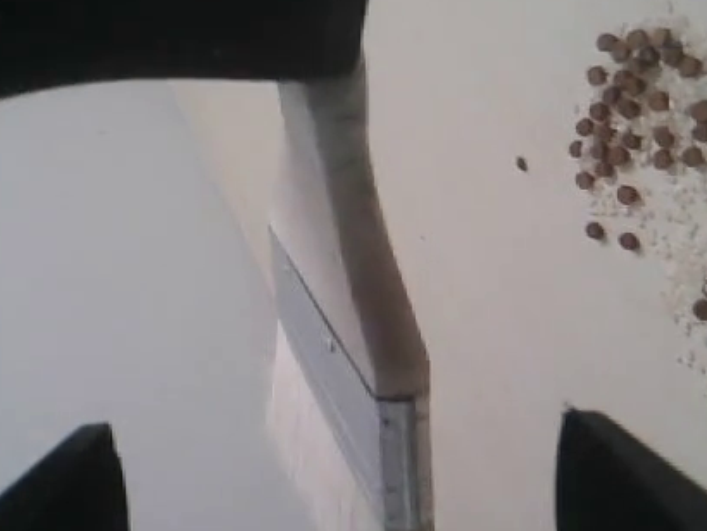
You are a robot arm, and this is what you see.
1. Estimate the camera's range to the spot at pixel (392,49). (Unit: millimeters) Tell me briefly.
465 mm from the camera.
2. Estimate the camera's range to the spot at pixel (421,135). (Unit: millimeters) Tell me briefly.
462 mm from the camera.
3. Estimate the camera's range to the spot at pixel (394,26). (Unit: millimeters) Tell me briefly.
459 mm from the camera.
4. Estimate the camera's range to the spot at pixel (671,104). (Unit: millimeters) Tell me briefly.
324 mm from the camera.
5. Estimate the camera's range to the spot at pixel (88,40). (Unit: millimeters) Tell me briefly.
99 mm from the camera.
